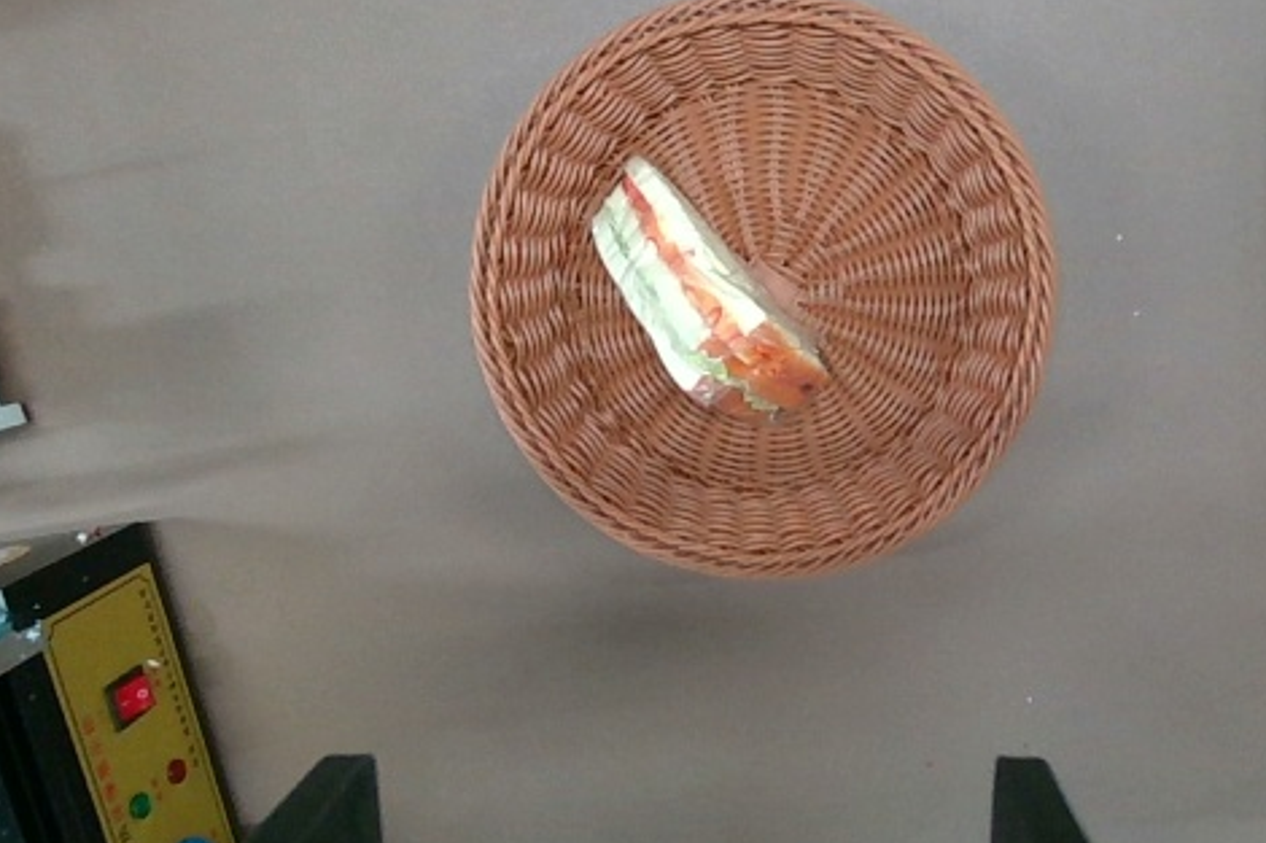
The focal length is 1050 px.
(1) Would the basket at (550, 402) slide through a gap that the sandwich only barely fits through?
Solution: No
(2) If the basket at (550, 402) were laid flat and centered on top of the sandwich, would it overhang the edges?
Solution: Yes
